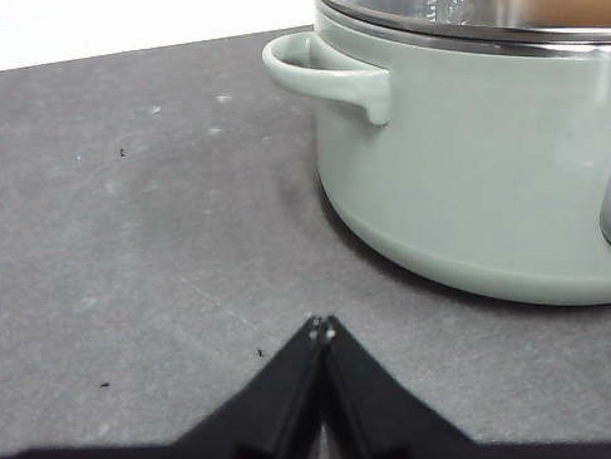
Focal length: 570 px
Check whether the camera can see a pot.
yes
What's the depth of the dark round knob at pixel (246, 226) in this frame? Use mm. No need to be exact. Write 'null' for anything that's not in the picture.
null
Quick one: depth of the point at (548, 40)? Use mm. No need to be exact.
Close to 197 mm.
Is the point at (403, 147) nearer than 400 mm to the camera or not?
yes
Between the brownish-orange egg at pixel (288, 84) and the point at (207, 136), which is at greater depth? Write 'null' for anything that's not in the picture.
null
